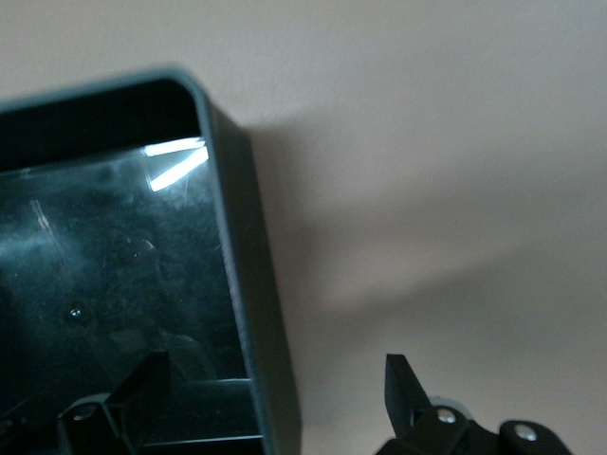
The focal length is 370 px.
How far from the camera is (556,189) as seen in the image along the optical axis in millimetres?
227

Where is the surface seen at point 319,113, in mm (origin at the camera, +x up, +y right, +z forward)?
(75, 9, 238)

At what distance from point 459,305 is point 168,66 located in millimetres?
252

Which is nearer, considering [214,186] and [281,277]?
[214,186]

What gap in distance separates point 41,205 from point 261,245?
6.75 inches

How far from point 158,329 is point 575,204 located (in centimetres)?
29.3

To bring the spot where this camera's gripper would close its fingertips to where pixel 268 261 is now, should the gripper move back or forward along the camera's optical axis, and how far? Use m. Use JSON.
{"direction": "forward", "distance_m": 0.075}

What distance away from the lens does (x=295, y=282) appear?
25.6cm

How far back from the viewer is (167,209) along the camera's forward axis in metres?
0.253

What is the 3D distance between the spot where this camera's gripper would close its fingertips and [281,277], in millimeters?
97

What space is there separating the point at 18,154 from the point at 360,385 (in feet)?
0.880

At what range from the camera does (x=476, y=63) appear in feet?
0.730

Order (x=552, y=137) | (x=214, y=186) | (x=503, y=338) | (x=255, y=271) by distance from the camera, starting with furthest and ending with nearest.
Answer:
1. (x=503, y=338)
2. (x=552, y=137)
3. (x=255, y=271)
4. (x=214, y=186)

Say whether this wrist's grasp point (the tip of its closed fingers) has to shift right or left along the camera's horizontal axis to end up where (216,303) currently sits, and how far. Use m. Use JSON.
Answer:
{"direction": "left", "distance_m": 0.053}

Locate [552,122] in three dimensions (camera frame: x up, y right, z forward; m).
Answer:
(0.065, 0.150, 0.222)

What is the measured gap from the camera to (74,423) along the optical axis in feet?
0.331

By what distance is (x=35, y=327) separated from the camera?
0.278 m

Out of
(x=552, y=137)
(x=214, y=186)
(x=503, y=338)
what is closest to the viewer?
(x=214, y=186)

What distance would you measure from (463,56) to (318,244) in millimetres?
148

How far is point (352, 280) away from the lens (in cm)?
25.0

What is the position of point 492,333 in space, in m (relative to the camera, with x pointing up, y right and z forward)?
(-0.070, 0.125, 0.244)

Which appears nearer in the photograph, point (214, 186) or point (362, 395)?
point (214, 186)

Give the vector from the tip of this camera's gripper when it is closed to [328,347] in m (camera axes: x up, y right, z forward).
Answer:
(-0.024, 0.027, 0.095)

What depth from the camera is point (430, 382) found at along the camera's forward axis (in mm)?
254

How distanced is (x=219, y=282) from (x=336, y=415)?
12.9cm

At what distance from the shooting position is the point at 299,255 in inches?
9.95

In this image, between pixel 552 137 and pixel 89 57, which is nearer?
pixel 552 137
